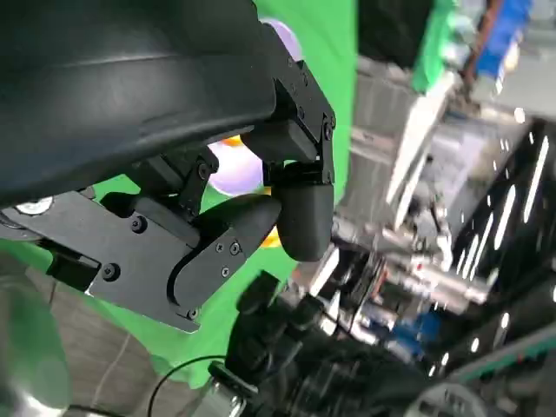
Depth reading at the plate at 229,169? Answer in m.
Around 0.41 m
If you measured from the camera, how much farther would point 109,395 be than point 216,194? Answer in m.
Around 1.22 m
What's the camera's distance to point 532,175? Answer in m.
Around 4.04 m
